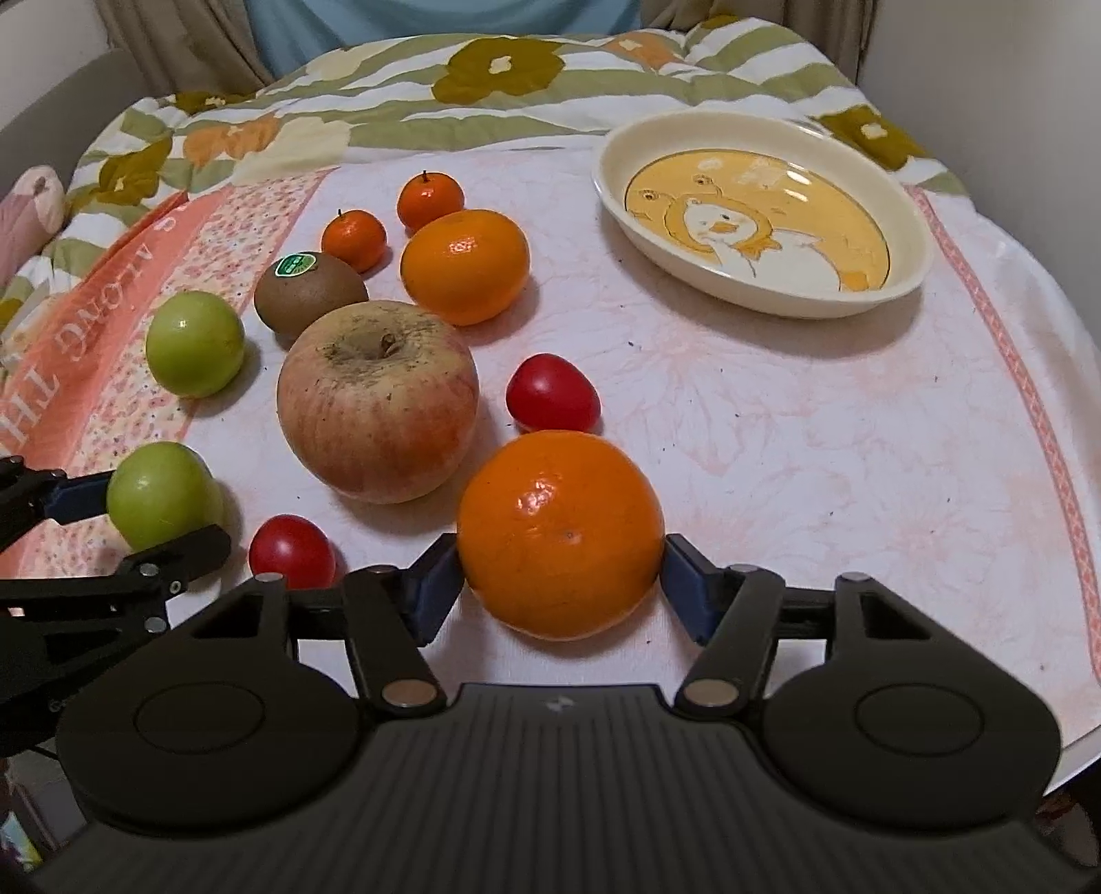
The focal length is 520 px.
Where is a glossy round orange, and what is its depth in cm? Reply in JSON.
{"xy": [559, 533], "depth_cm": 11.7}
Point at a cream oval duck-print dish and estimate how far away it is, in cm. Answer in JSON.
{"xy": [909, 276], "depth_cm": 20.3}
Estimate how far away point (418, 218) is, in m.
0.268
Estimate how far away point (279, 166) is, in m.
0.720
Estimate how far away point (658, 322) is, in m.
0.232
